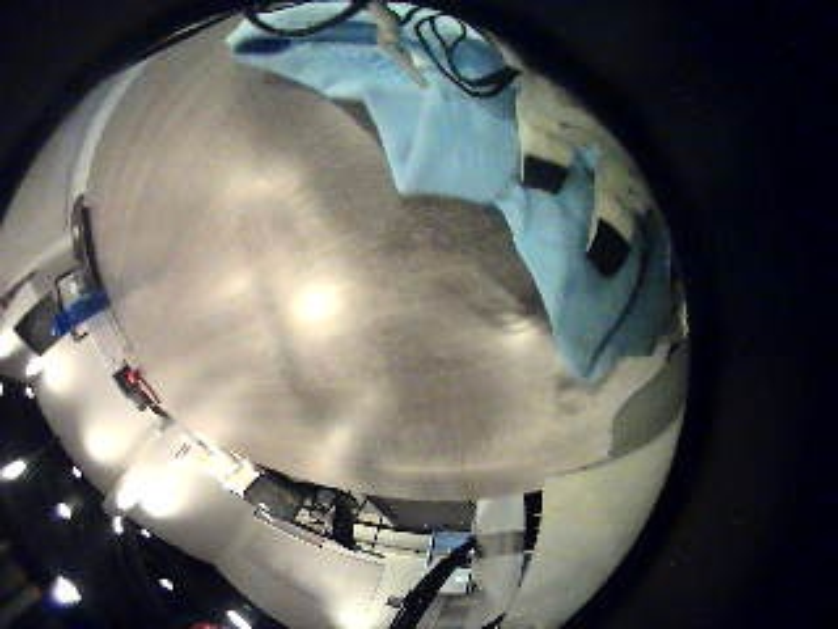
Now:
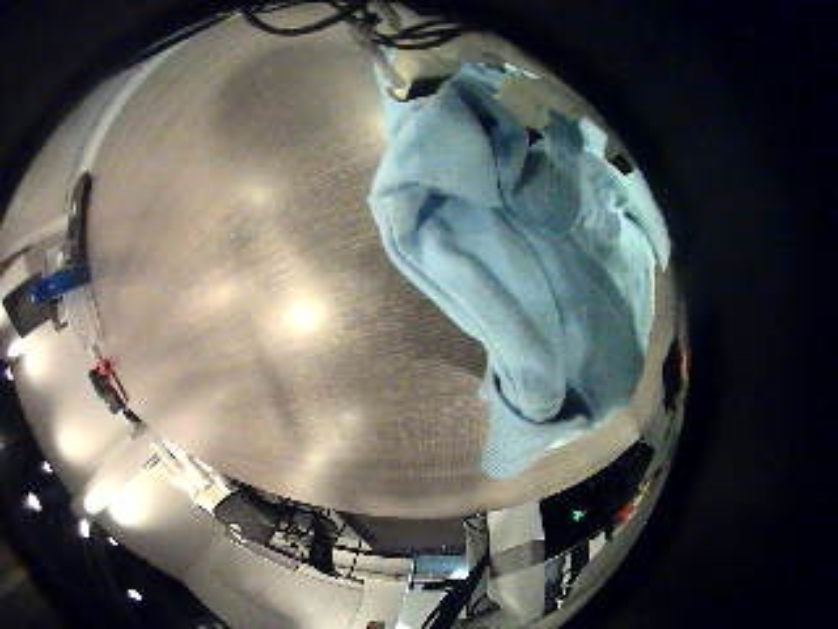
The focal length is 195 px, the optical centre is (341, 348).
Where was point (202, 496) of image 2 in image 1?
[232, 480]
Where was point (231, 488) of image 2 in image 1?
[259, 471]
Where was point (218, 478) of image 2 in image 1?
[246, 461]
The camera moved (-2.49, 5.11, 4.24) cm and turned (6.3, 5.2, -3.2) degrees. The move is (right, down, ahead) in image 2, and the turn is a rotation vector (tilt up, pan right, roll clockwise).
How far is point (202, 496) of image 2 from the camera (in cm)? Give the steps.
In image 1: (232, 480)
Lens distortion: too large to triangulate
Depth by eye ≈ 144.6 cm
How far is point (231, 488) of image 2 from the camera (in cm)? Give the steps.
In image 1: (259, 471)
Lens distortion: too large to triangulate
Depth by eye ≈ 93.7 cm
